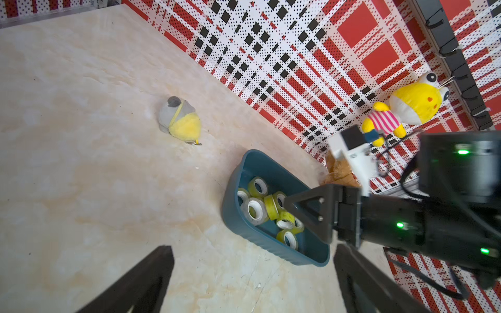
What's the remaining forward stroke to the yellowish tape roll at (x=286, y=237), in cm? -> Estimated 20.9 cm.
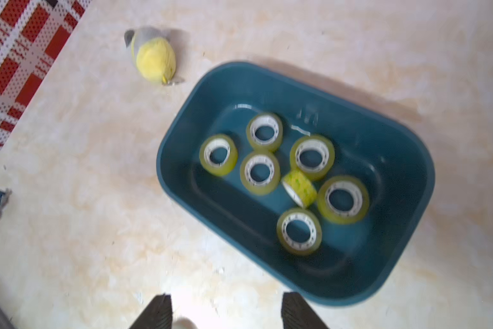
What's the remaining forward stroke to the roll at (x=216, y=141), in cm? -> Estimated 22.0 cm.
